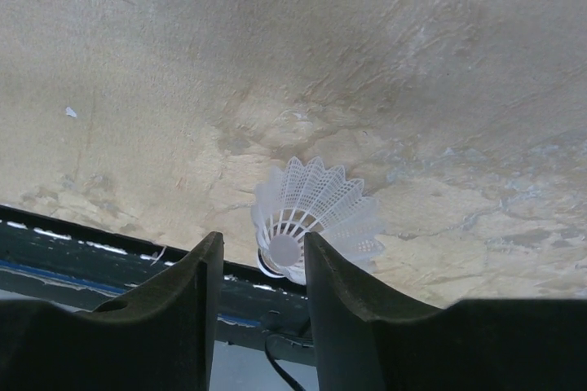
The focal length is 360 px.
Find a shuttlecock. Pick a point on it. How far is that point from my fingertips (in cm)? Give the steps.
Where the fingertips would meet: at (263, 237), depth: about 15.0 cm
Shuttlecock: at (310, 201), depth: about 18.5 cm
Forward = object depth - fingertip depth = 18.5 - 15.0 = 3.5 cm
Right of the fingertips: about 2.4 cm
Down from the fingertips: about -1.5 cm
Straight-line distance = sqrt(forward^2 + right^2 + down^2) = sqrt(3.5^2 + 2.4^2 + (-1.5)^2) = 4.5 cm
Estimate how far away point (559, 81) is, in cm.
13.0
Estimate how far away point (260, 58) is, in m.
0.139
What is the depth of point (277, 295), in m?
0.269
